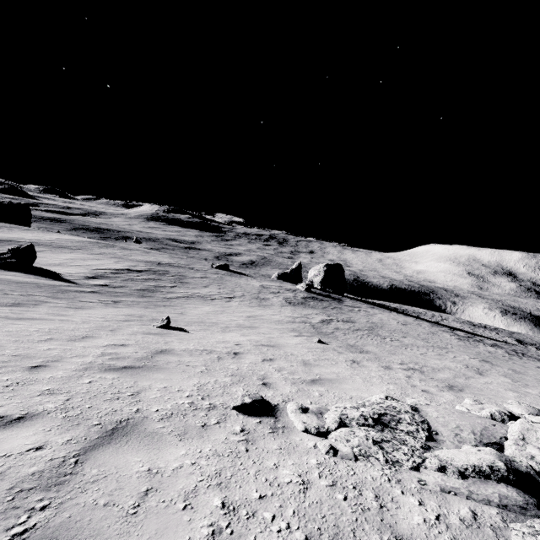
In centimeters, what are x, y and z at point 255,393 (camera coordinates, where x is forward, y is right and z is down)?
(471, -26, 216)

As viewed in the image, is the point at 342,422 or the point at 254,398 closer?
the point at 342,422

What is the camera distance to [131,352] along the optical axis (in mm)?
6609

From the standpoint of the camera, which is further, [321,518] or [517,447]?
[517,447]

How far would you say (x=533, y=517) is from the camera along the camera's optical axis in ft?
8.19

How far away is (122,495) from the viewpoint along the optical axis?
2139 mm

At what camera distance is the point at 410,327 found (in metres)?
24.7

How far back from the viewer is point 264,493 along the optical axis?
2.41 m

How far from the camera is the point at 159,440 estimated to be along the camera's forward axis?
2.99 m

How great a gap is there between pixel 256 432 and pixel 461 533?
2.19 metres

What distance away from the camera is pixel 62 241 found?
45.9 meters

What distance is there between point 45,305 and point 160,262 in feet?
97.6

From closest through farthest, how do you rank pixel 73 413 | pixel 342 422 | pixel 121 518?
pixel 121 518
pixel 73 413
pixel 342 422

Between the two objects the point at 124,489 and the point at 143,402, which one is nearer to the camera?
the point at 124,489

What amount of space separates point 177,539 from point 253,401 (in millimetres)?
2504

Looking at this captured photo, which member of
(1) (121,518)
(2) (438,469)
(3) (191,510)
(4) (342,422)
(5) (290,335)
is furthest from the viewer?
(5) (290,335)

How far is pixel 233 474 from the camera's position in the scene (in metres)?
2.61

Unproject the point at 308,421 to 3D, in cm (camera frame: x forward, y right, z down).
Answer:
(387, 55, 217)

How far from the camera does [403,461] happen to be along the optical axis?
3.06m

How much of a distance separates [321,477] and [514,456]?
97.0 inches

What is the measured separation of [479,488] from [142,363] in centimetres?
584

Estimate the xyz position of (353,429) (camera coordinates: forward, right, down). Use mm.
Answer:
(3625, 1127, 2135)

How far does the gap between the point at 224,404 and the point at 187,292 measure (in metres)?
21.0
